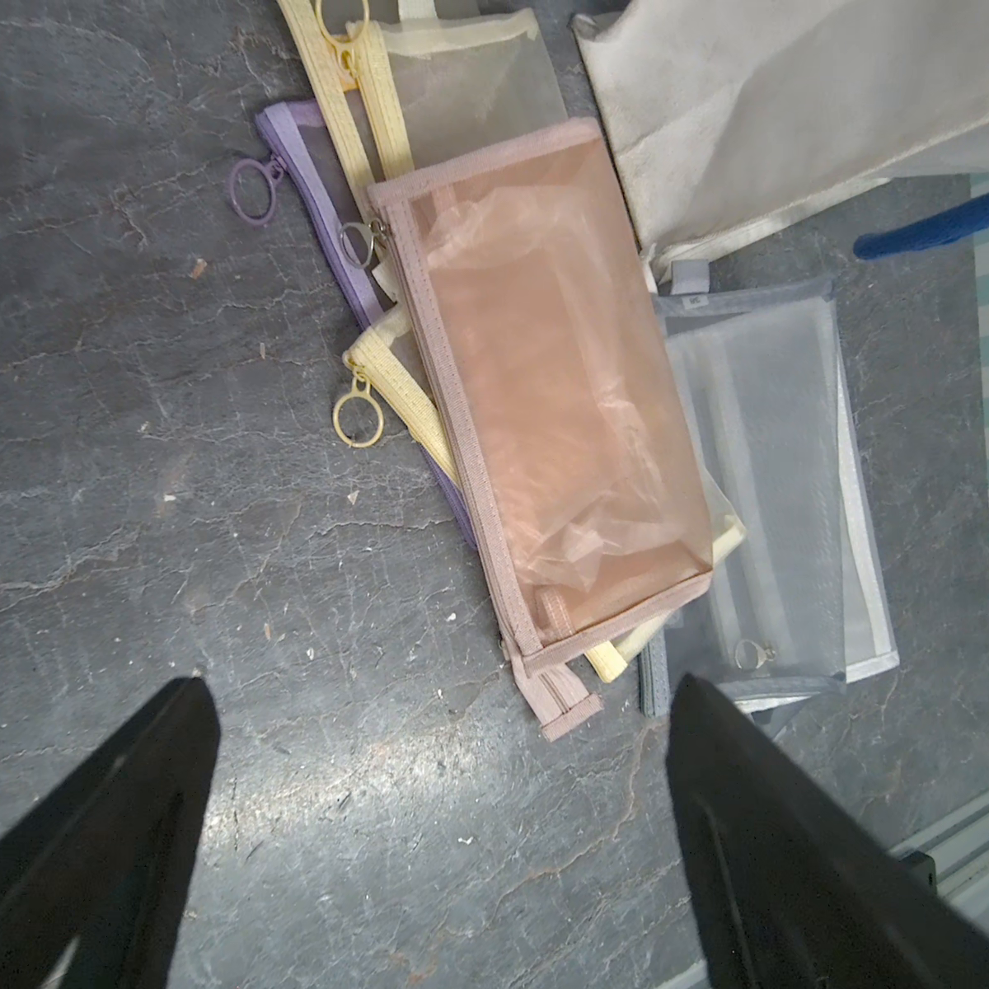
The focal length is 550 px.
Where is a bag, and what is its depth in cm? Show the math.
Pixel: (509, 235)
Edges: (482, 149), (625, 630)
Apparent size = √((625 - 482)² + (630 - 149)²) = 502 px
Real size ≈ 22.2 cm
Depth = focal length × real size / apparent size = 550 × 22.2 / 502 = 24.3 cm
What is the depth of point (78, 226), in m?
0.215
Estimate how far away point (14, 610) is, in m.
0.201
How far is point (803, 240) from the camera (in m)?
0.426
